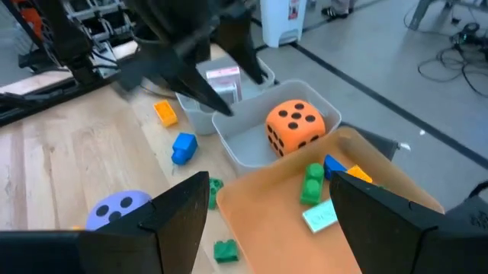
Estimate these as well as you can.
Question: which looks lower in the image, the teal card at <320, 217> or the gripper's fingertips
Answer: The teal card at <320, 217> is lower in the image.

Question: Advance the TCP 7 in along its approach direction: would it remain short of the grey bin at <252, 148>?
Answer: yes

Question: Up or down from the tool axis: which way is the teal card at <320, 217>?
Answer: You'd move down.

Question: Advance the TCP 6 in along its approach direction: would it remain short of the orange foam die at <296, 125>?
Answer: yes

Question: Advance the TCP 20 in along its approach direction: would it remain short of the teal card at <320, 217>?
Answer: no

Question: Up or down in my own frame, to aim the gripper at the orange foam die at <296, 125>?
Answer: Move the gripper down.

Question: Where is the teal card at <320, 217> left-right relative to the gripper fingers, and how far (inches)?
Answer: My estimate is 4.1 in right.

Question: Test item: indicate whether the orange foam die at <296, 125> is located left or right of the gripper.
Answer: Confirmed: right.

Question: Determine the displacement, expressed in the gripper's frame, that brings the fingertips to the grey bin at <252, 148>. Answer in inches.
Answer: It's 0.1 in right, 5.2 in down and 13.7 in forward.

